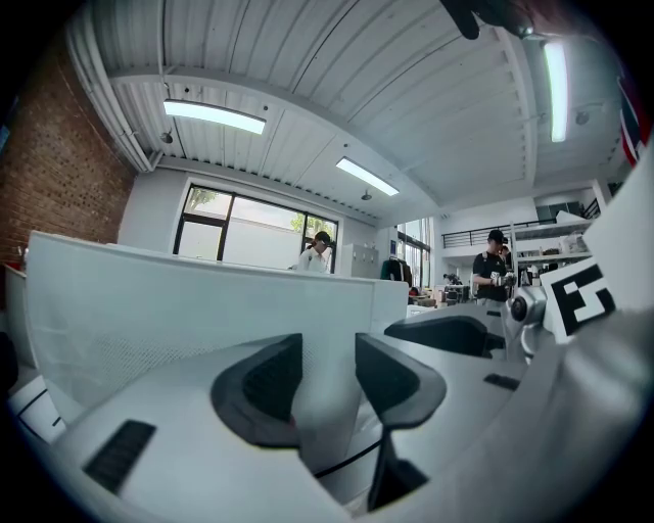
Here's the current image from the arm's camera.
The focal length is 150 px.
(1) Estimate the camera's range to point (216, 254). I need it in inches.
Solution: The depth is 99.3 inches.
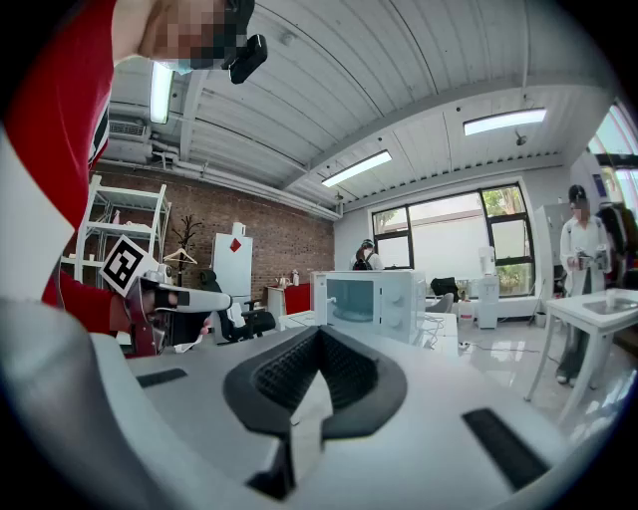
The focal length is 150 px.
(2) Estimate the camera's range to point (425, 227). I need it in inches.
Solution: The depth is 110.7 inches.
